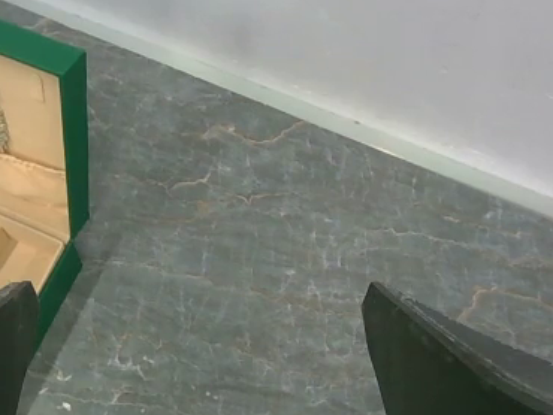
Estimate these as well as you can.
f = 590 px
In this photo, of the spot at pixel 357,203 and the spot at pixel 354,391, the one closer to the camera is the spot at pixel 354,391.
The distance from the camera to the spot at pixel 419,97 is 0.58 m.
The camera sees the spot at pixel 151,145 at a depth of 0.58 m.
From the viewpoint of this photo, the spot at pixel 522,190 is 0.62 m away.
